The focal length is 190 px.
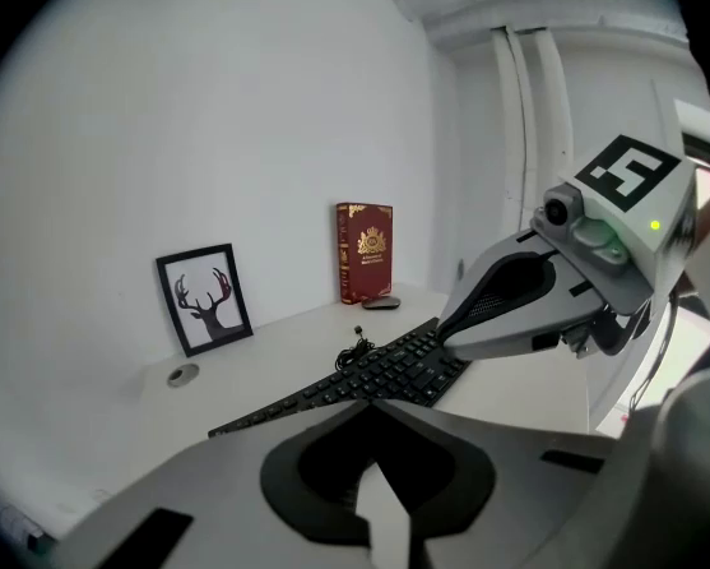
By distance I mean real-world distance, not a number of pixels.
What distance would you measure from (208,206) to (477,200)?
3.610 ft

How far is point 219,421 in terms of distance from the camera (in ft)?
0.625

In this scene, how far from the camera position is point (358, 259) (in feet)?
1.739

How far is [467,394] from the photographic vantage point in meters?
0.220

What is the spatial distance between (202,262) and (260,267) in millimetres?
126

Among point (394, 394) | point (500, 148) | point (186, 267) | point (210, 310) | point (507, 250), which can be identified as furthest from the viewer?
point (500, 148)

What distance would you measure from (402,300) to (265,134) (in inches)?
21.54

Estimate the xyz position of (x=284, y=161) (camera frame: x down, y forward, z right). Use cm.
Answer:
(-28.2, 39.2, -16.0)

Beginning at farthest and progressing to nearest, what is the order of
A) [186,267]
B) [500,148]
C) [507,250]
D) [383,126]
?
[500,148] → [383,126] → [186,267] → [507,250]

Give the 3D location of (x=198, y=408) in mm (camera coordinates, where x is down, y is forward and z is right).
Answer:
(176, 204, -233)

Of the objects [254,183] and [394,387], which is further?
[254,183]

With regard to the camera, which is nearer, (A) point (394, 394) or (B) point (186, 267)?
(A) point (394, 394)

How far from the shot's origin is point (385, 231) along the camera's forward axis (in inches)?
22.31

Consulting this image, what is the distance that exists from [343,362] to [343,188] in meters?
0.445

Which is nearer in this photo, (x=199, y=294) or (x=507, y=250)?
(x=507, y=250)

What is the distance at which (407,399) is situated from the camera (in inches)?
8.20

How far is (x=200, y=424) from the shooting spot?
0.181 m

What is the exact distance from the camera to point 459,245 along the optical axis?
101.2cm

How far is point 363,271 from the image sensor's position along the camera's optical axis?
1.803ft

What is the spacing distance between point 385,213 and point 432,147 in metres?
0.471

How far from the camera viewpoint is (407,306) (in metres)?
0.516

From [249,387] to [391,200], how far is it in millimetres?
645

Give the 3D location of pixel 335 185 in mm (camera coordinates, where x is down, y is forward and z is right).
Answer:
(-264, 488, -52)
